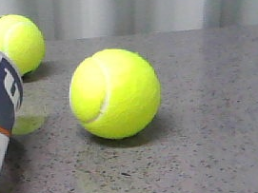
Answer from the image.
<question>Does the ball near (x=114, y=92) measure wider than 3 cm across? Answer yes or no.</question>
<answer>yes</answer>
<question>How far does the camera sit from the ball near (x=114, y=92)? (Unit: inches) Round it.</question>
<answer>Its depth is about 13 in.</answer>
